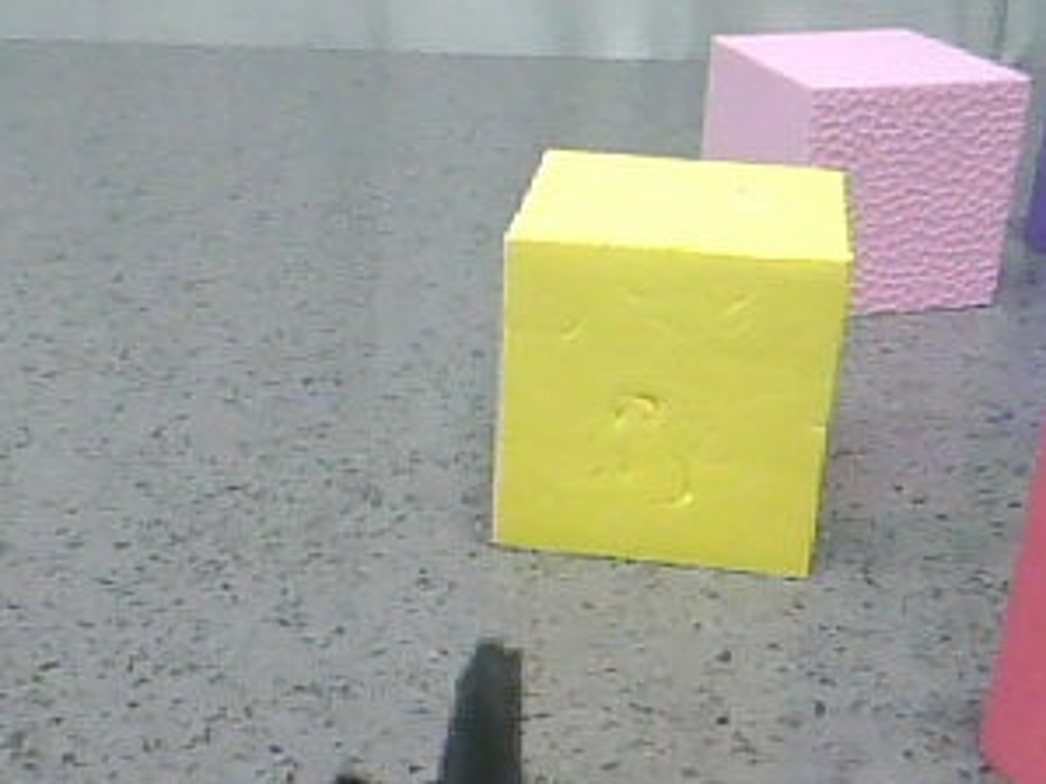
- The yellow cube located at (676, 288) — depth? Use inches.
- ~11.7in.
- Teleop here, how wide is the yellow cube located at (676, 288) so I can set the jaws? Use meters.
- ~0.058m.
